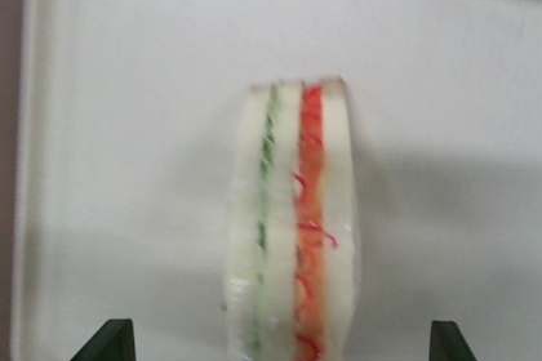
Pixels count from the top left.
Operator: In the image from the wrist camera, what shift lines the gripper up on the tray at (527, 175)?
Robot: right by 11.8 cm / up by 3.2 cm
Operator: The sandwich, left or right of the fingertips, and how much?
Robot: right by 0.1 cm
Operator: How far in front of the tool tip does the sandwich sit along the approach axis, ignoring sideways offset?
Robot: 2.7 cm
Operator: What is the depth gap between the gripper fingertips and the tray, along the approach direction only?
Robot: 10.1 cm
